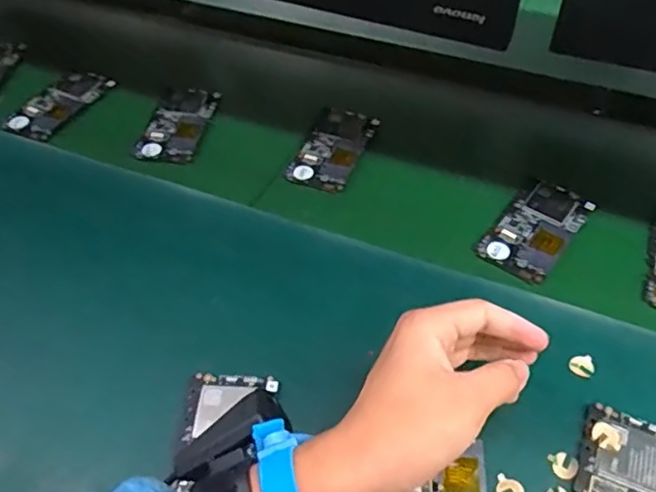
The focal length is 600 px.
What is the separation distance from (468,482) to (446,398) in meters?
0.12

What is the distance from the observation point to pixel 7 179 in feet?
2.05

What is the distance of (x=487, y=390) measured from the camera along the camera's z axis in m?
0.32

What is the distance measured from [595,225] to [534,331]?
23.0 centimetres

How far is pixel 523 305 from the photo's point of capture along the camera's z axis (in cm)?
47.6

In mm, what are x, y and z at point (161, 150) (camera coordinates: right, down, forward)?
(-174, -101, 636)

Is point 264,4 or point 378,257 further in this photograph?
point 264,4

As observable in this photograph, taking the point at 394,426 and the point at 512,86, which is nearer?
the point at 394,426

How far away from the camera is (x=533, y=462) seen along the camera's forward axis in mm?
407

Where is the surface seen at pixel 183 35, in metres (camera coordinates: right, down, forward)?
(-0.198, -0.289, 0.828)

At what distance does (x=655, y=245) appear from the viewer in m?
0.53

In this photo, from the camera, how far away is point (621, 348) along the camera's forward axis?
45.8cm

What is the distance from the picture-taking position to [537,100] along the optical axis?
71.9 cm

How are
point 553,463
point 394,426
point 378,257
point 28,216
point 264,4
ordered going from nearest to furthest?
point 394,426 < point 553,463 < point 378,257 < point 28,216 < point 264,4

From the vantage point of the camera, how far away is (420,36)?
2.546 ft

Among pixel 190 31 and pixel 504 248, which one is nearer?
pixel 504 248

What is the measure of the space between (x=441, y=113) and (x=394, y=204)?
8.25 inches

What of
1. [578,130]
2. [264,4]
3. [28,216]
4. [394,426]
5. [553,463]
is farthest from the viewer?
[264,4]

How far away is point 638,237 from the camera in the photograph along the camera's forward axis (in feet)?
1.78

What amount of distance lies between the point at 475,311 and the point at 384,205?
244mm

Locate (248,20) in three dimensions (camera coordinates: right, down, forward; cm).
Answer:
(-11.0, -31.5, 84.3)

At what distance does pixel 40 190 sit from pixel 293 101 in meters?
0.53

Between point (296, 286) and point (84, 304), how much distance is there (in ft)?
0.61
